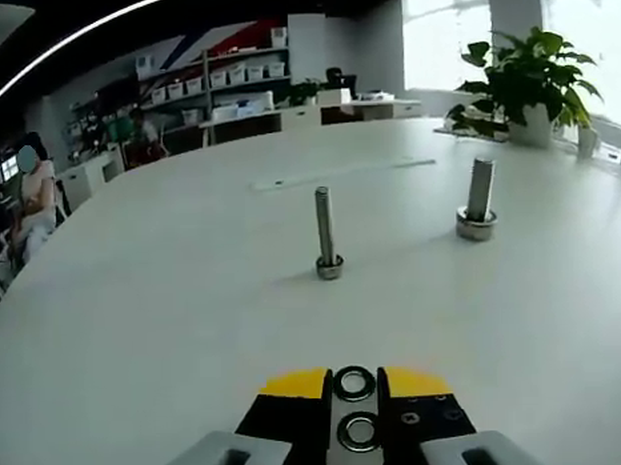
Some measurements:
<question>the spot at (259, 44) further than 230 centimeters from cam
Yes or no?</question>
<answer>yes</answer>
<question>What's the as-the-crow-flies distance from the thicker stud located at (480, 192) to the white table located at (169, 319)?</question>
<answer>It comes to 24 centimeters.</answer>
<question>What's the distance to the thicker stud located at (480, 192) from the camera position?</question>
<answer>I'd say 18 centimeters.</answer>
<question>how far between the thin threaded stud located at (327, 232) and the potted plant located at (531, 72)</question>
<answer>I'd say 65 centimeters.</answer>
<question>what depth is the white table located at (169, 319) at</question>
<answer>16 centimeters or so.</answer>
